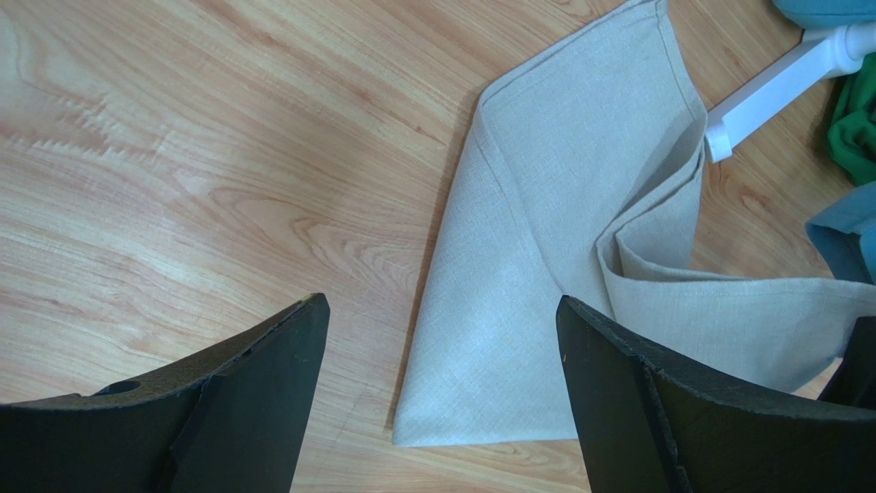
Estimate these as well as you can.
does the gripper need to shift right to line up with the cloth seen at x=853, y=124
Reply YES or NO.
YES.
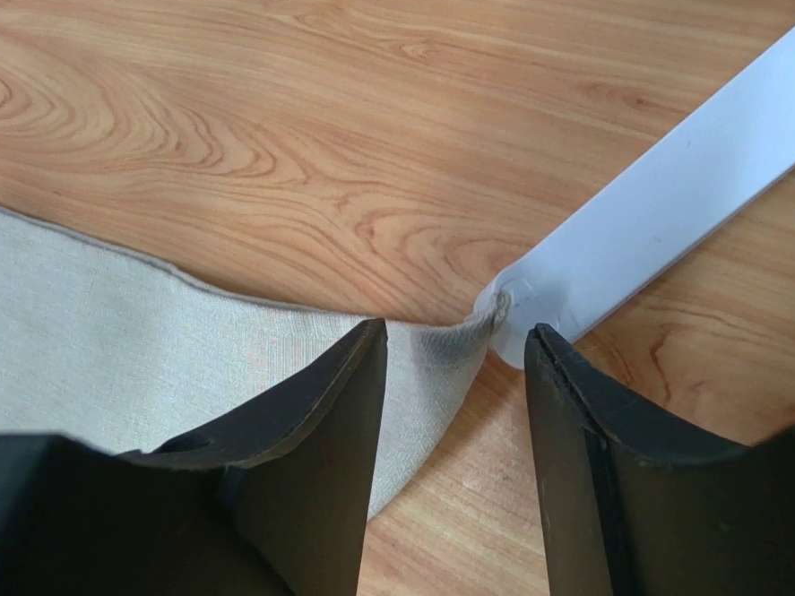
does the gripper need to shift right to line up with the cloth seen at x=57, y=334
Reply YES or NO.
NO.
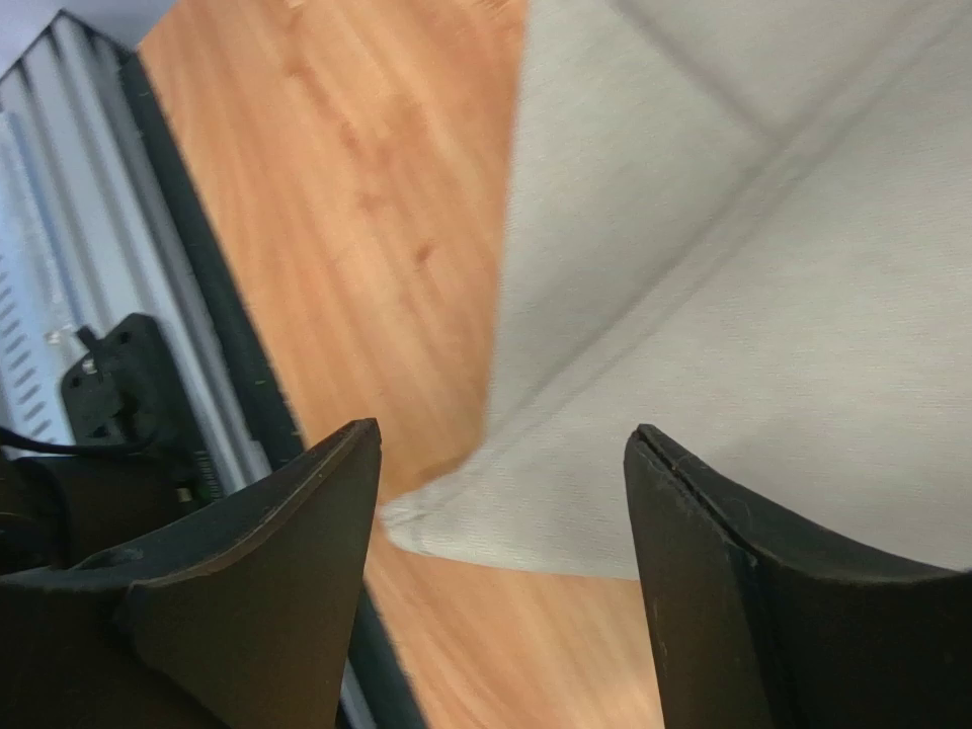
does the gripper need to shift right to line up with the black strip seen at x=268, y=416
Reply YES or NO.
NO.
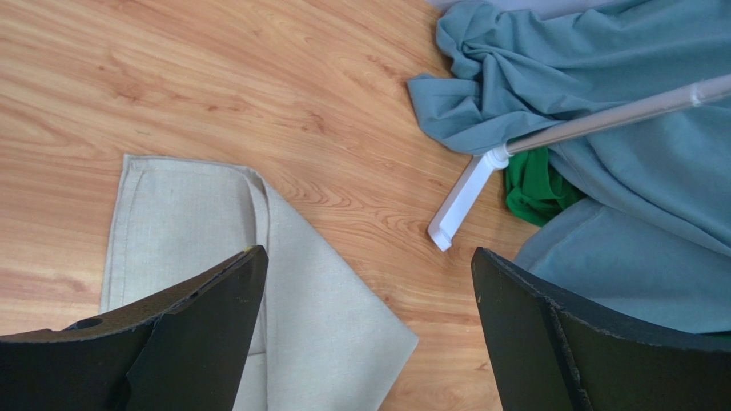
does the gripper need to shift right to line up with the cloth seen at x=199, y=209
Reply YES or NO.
NO.
